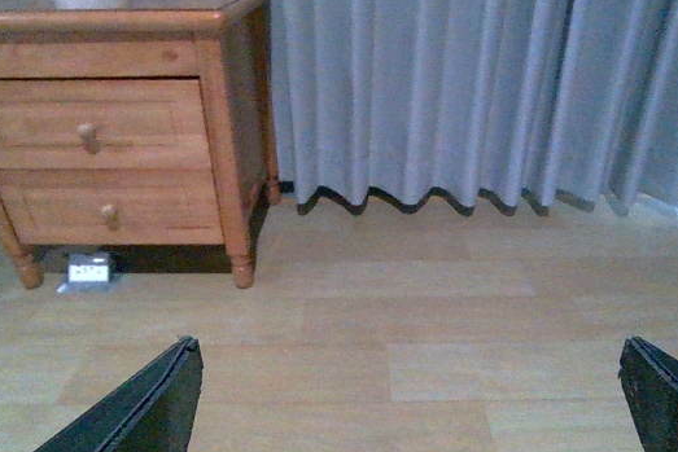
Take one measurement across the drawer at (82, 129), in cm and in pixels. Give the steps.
True span ≈ 13.9 cm
Edges: (82, 80), (83, 167)
Span in pixels = sqrt((83 - 82)^2 + (167 - 80)^2) = 87 px
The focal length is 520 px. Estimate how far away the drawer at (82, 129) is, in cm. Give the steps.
Distance = focal length * true span / span in pixels = 520 * 13.9 / 87 = 83.1 cm
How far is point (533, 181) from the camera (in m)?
1.180
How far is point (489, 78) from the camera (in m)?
1.027
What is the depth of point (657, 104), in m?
1.030
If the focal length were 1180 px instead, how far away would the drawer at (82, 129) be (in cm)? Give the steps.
Distance = focal length * true span / span in pixels = 1180 * 13.9 / 87 = 188.5 cm
